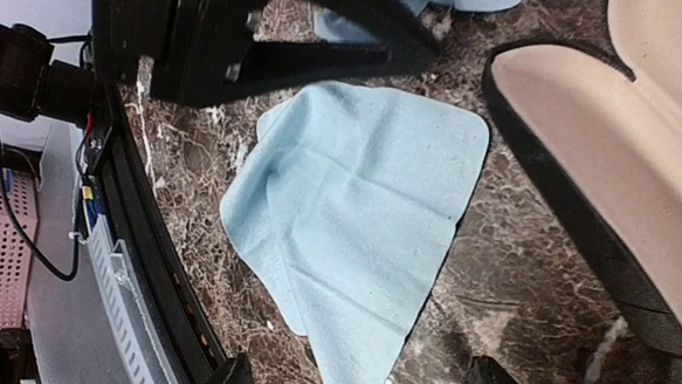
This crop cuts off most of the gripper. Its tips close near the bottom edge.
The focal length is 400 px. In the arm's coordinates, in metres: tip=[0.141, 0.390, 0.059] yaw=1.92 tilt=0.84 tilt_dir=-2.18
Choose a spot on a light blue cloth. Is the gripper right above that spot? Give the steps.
Light blue cloth: at (343, 206)
Going straight down, the gripper lands at: (437, 343)
Error right in the image ≈ -0.039 m
Error up in the image ≈ 0.054 m
Image right, in the arm's axes = (cos(yaw), sin(yaw)) = (cos(1.92), sin(1.92)) = (-0.342, 0.940)
Image up, in the arm's axes = (-sin(yaw), cos(yaw)) = (-0.940, -0.342)
Move = error right * image right + error up * image up = -0.039 * (-0.342, 0.940) + 0.054 * (-0.940, -0.342) = (-0.037, -0.055) m
Target = tip + move = (0.141, 0.390) + (-0.037, -0.055) = (0.104, 0.335) m
Distance to move = sqrt((-0.037)^2 + (-0.055)^2) = 0.066 m
Lined up (within 0.02 m)? 0.066 >= 0.02, so no
